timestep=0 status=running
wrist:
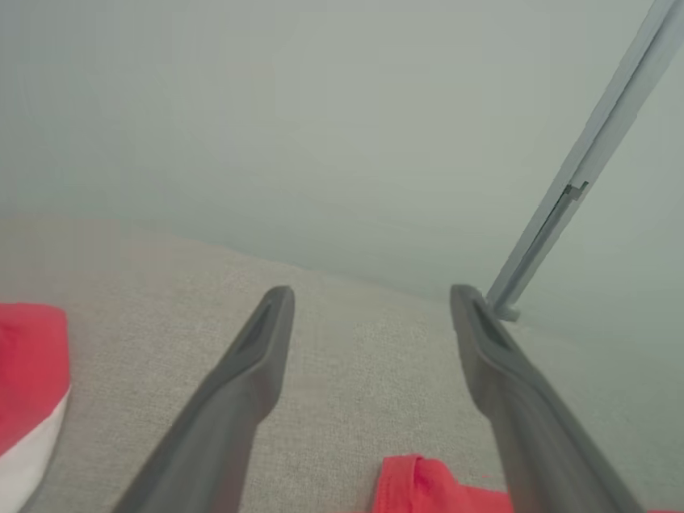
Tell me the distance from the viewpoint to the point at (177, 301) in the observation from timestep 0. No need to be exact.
The point at (177, 301) in the observation from timestep 0 has a depth from the camera of 30 centimetres.

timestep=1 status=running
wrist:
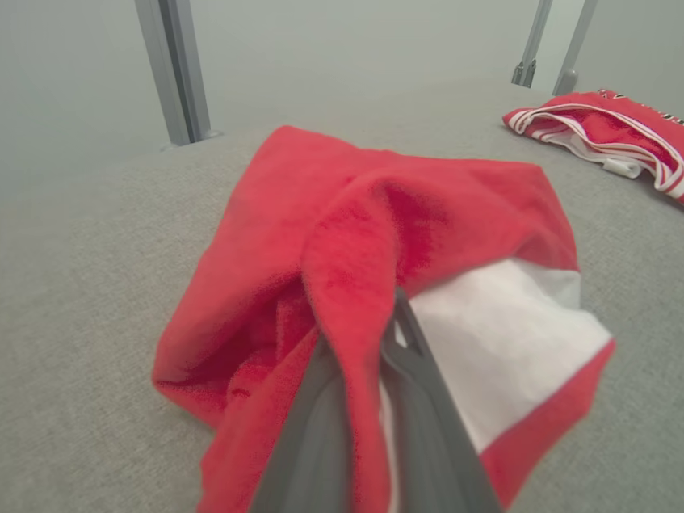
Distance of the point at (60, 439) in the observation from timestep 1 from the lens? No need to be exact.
The distance between the camera and the point at (60, 439) in the observation from timestep 1 comes out to 14 centimetres.

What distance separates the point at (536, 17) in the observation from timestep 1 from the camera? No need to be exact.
The distance between the camera and the point at (536, 17) in the observation from timestep 1 comes out to 104 centimetres.

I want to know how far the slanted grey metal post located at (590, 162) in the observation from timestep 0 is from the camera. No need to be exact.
The z-distance from the camera to the slanted grey metal post located at (590, 162) in the observation from timestep 0 is 62 centimetres.

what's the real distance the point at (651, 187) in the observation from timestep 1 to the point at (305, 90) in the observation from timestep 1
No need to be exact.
The distance of the point at (651, 187) in the observation from timestep 1 from the point at (305, 90) in the observation from timestep 1 is about 59 centimetres.

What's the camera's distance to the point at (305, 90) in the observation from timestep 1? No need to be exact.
Along the camera's viewing axis, the point at (305, 90) in the observation from timestep 1 is 73 centimetres out.

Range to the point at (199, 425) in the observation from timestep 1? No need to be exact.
The estimated depth of the point at (199, 425) in the observation from timestep 1 from the camera is 15 centimetres.

